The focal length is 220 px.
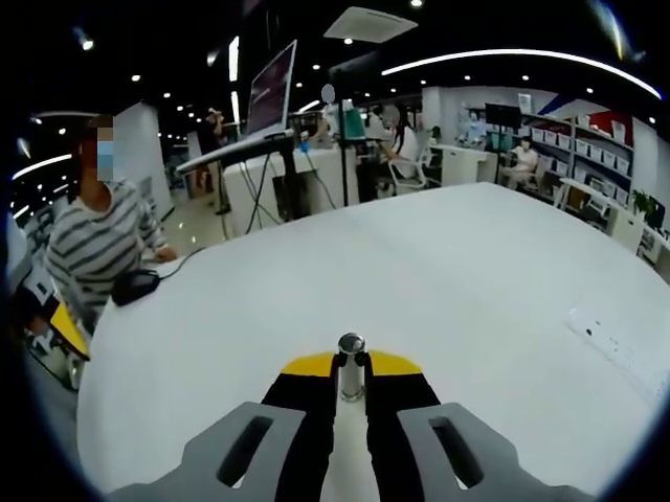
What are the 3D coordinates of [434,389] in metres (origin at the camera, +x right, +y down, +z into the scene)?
(0.065, 0.099, 0.131)

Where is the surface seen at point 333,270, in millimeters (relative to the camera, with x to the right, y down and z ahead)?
(-16, 19, 273)

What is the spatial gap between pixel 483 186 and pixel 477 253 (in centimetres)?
52.0

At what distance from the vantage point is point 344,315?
0.207m

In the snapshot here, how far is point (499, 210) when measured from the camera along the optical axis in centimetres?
44.1

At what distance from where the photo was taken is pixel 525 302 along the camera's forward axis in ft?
0.618

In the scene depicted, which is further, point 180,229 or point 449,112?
point 449,112

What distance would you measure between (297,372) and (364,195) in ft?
6.999

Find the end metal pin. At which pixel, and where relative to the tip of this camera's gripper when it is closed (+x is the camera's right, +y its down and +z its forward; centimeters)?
(351, 361), offset (-0.2, -0.7, -2.0)

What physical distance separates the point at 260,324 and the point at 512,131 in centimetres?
537.2

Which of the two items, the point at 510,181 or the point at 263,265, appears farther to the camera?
the point at 510,181

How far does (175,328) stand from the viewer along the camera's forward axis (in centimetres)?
18.4

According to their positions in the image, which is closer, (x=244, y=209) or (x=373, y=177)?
(x=244, y=209)

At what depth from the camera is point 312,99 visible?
4.131 metres

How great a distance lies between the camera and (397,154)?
5.936 ft

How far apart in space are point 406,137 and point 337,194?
81.5cm

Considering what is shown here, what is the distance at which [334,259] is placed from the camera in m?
0.293

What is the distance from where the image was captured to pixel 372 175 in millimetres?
2022
